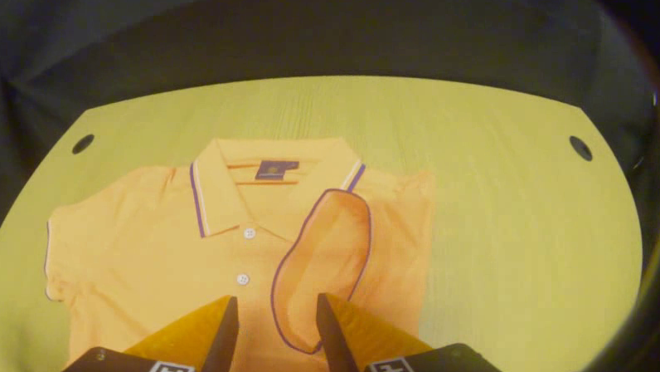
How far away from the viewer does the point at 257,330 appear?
0.160 meters

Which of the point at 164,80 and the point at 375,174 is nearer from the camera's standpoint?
the point at 375,174

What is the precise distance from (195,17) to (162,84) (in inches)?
7.02

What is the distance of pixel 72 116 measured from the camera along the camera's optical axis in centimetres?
35.9

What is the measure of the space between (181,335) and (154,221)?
0.174 metres

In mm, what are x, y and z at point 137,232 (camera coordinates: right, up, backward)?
(-187, -54, -208)

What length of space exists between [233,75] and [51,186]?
0.395 meters

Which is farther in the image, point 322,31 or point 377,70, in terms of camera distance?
point 377,70

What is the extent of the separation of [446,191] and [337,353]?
0.201 m

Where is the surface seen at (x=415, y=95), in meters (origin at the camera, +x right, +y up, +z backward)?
(0.133, 0.148, -0.363)

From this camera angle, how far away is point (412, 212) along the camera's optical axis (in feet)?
0.759

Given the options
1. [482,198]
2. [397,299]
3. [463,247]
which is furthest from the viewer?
[482,198]

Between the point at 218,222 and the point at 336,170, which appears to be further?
the point at 336,170

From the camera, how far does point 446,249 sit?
207mm

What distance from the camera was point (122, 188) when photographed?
0.241 meters

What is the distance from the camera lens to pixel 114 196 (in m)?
0.234

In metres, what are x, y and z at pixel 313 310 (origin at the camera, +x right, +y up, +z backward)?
(-0.008, -0.100, -0.171)

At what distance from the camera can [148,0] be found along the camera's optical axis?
0.814 feet

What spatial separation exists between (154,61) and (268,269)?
18.09 inches

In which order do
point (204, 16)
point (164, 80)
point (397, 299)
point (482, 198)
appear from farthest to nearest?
point (164, 80), point (204, 16), point (482, 198), point (397, 299)

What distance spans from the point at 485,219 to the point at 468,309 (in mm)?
97

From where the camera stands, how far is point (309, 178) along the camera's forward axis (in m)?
0.255

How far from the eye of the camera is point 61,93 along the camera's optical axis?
0.301m
